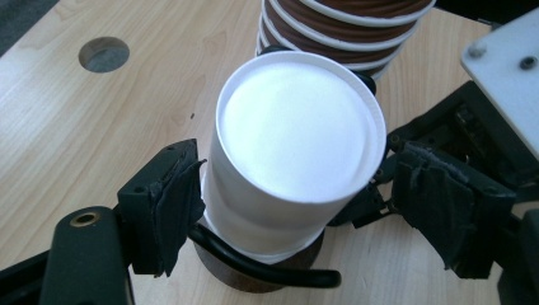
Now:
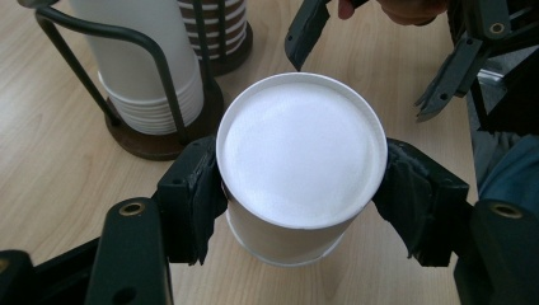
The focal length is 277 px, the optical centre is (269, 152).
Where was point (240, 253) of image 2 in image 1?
out of view
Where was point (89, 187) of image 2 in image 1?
out of view
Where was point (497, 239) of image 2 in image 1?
on the gripper
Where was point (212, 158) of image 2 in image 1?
on the gripper
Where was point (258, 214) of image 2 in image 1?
moved
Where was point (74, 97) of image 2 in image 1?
hidden
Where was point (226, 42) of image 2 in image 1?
hidden
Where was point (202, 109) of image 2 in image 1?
hidden
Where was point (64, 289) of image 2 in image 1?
on the gripper
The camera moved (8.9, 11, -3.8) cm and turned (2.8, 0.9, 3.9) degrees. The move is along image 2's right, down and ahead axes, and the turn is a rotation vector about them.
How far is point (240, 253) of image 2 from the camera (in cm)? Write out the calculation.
Match in image 1: out of view, so can't triangulate
Estimated depth ≈ 21.4 cm
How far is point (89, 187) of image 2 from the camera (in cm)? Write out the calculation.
Match in image 1: out of view, so can't triangulate
Estimated depth ≈ 22.6 cm
